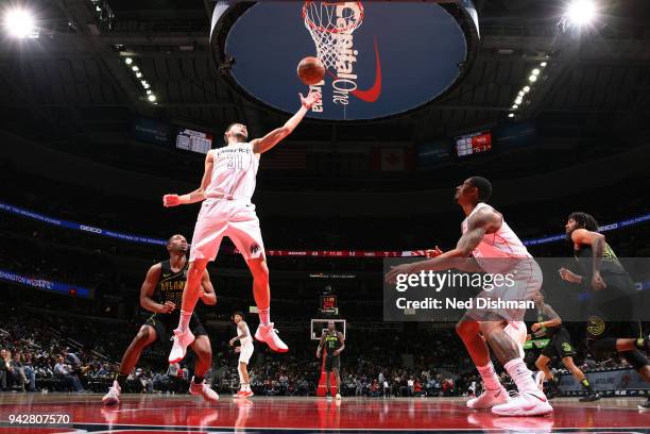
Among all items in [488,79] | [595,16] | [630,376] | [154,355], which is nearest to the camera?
[630,376]

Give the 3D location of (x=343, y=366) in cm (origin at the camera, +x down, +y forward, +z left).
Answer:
(719, 2805, -90)

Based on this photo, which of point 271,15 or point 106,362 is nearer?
point 271,15

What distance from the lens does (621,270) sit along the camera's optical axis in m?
5.40

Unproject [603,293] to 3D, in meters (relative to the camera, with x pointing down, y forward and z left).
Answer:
(0.68, 5.23, -2.51)

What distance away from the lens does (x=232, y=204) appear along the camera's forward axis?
4.90 m

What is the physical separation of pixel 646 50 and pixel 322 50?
37.0ft

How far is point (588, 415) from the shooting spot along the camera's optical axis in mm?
4574

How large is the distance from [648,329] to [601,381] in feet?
27.5

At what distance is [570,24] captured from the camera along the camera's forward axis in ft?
51.4

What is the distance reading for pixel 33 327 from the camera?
23.8 m

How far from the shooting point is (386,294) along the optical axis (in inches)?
1228

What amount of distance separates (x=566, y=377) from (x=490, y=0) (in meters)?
11.0

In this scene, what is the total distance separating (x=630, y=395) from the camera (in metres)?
12.7

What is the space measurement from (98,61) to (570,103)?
18218mm

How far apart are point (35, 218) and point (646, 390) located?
25.5m

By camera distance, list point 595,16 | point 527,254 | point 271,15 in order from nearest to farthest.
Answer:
point 527,254, point 271,15, point 595,16

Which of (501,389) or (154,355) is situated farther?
(154,355)

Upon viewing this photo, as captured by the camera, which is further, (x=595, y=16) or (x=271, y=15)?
(x=595, y=16)

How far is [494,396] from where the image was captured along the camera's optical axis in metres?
4.84

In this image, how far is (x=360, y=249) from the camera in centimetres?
3195

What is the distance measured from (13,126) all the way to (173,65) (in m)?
11.1

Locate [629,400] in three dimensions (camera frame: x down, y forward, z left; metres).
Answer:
(3.32, 10.55, -5.52)
